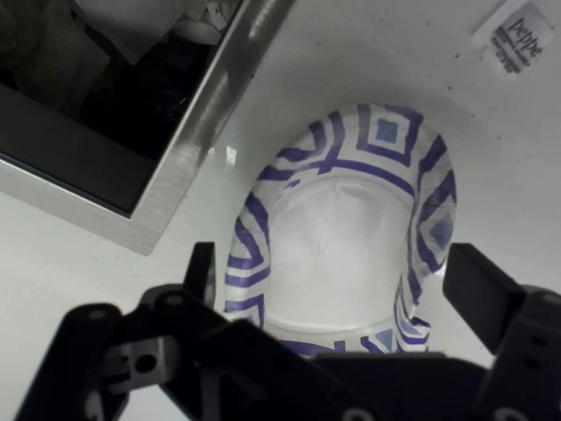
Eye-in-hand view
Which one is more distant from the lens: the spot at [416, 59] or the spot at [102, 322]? spot at [416, 59]
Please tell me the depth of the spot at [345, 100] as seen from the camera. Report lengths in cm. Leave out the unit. 20.0
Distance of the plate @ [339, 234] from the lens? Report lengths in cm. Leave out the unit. 23.2
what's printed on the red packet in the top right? The packet's white, not red; it reads "peppe..."
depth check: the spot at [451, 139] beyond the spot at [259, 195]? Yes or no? Yes
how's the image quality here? It's a bit soft and grainy, with muted colours and a dark area in the top left.
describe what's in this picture A black gripper is over a white dish or bowl with a blue-purple geometric pattern on its rim, on a pale surface with a small white packet at the top right and a metal-edged bin opening at the top left.
